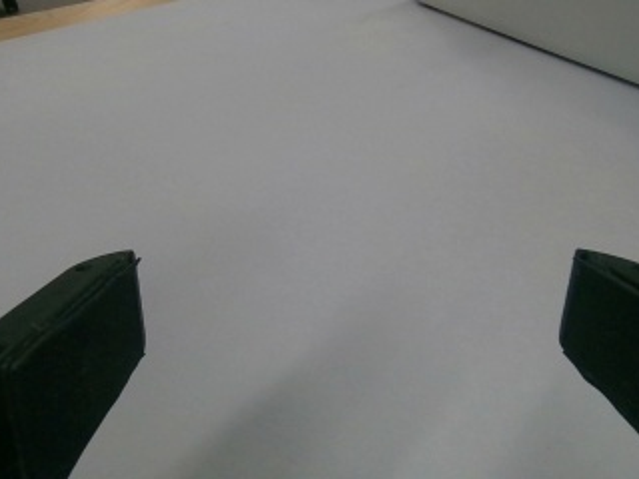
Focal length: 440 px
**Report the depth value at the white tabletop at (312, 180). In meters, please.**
0.229 m

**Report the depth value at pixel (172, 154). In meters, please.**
0.233 m

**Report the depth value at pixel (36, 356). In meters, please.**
0.058 m

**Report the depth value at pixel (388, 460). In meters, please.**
0.138 m

